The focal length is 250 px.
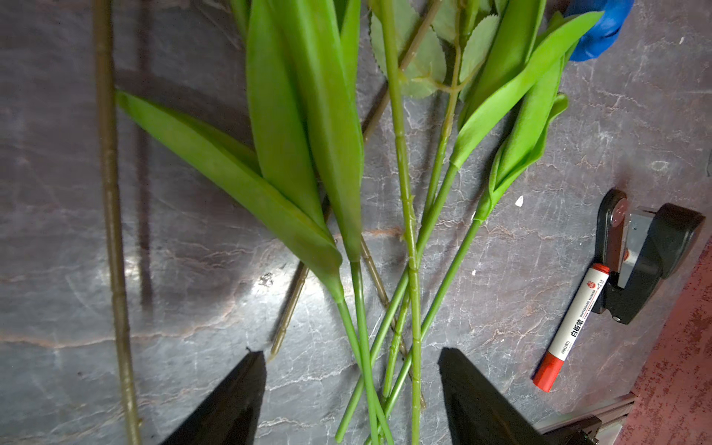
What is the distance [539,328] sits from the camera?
0.266 metres

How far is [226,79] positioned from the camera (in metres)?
0.097

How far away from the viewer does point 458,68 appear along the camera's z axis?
121 millimetres

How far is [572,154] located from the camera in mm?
210

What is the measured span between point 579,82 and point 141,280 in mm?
298

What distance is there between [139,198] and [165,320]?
5.1cm

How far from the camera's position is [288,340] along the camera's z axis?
0.452ft

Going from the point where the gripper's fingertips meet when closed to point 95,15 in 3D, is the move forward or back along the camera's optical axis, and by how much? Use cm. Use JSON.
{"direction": "back", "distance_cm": 1.8}

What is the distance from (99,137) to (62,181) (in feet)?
0.061

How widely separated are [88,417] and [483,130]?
8.74 inches

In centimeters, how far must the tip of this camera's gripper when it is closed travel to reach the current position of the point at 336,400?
9.3

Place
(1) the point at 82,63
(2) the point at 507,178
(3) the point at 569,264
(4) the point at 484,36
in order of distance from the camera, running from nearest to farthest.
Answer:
(1) the point at 82,63 < (4) the point at 484,36 < (2) the point at 507,178 < (3) the point at 569,264

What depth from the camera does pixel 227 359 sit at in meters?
0.125

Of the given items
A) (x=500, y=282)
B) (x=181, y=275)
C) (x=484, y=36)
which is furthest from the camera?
(x=500, y=282)

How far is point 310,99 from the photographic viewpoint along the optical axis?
0.251 ft

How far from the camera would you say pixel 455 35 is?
12.7cm

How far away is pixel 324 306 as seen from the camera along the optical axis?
0.142 metres

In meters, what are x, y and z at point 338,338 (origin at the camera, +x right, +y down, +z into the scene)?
(-0.009, 0.067, 0.153)

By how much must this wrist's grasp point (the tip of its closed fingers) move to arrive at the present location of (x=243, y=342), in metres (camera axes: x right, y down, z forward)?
(-0.056, 0.008, 0.032)

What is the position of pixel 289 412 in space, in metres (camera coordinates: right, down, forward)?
(-0.038, 0.108, 0.151)

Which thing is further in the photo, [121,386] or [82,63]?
[121,386]

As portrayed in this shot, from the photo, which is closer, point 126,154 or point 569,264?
point 126,154

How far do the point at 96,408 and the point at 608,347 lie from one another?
580 millimetres

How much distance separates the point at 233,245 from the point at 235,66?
0.227 feet

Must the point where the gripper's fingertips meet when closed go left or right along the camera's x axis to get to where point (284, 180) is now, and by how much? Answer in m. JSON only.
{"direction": "left", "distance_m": 0.025}

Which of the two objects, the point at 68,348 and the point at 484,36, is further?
the point at 484,36

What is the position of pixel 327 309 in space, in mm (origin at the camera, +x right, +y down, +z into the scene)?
(-15, 48, 144)
